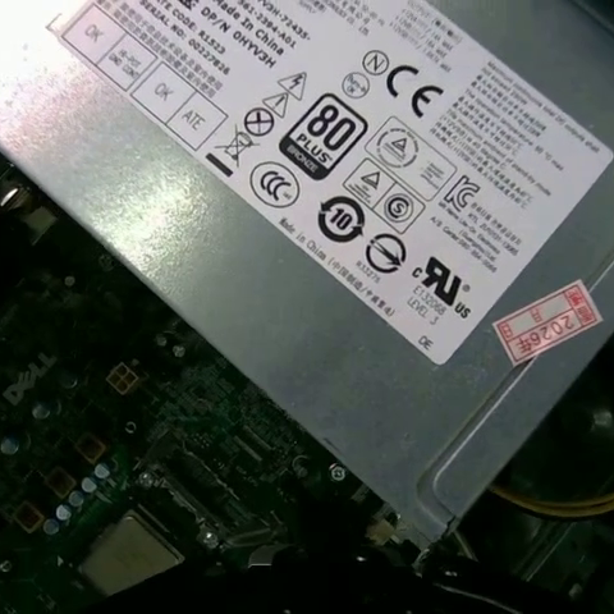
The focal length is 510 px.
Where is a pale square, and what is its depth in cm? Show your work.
Pixel: (131, 554)
Endpoints: (99, 590), (156, 533)
Apparent size = √((156 − 99)² + (590 − 533)²) = 81 px
Actual size ≈ 3.3 cm
Distance from the camera = focal length × actual size ÷ apparent size = 510 × 3.3 ÷ 81 = 20.8 cm
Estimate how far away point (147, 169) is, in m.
0.076
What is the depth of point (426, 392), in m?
0.073
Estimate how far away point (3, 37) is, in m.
0.078
